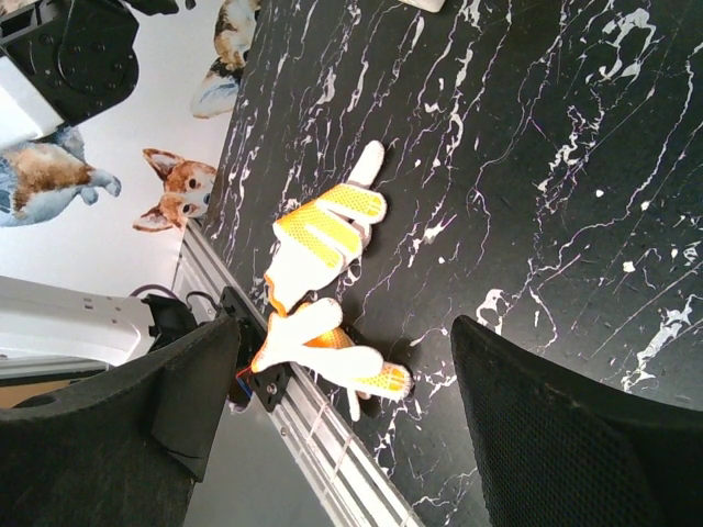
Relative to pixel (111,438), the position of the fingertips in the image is higher.
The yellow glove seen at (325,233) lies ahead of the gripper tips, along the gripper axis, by 23cm.
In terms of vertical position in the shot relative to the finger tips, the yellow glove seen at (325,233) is further up.
